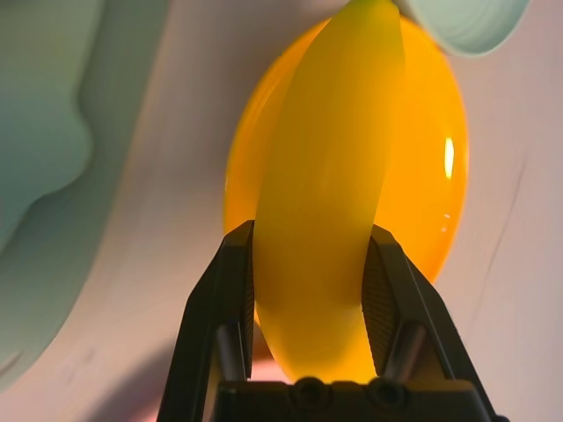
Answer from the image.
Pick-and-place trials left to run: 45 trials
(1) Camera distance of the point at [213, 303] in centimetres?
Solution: 8.3 centimetres.
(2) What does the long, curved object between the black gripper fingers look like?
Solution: A banana
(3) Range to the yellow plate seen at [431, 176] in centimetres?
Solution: 23.1 centimetres.
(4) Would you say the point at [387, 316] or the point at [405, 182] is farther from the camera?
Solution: The point at [405, 182].
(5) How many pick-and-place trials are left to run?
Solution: 45 trials
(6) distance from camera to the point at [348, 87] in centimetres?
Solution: 8.9 centimetres.
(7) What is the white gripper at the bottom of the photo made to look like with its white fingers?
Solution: The gripper's fingers are black, not white.
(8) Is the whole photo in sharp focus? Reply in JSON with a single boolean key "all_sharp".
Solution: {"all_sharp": false}
